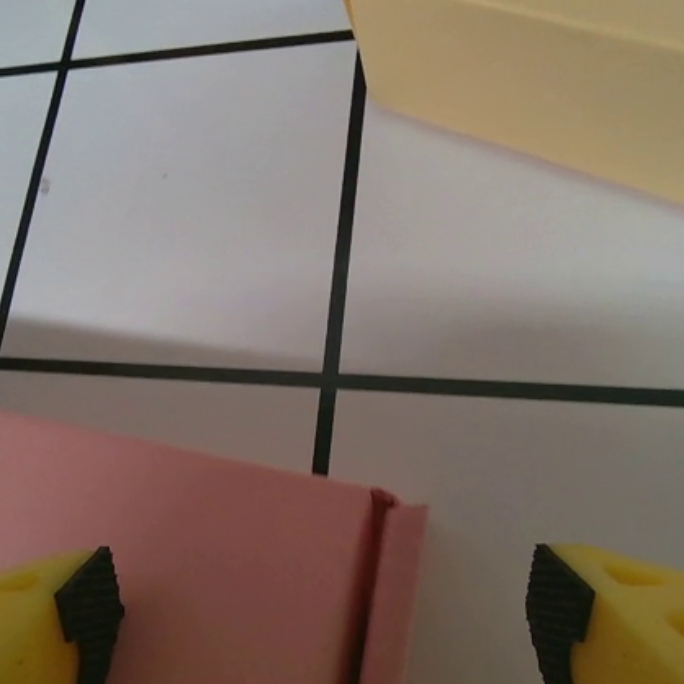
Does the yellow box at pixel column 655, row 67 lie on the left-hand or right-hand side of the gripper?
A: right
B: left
A

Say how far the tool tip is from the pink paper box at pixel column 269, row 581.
0.3 in

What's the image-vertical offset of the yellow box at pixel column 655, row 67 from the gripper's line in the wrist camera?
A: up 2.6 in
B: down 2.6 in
A

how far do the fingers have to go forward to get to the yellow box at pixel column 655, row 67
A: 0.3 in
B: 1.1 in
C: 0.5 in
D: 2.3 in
D

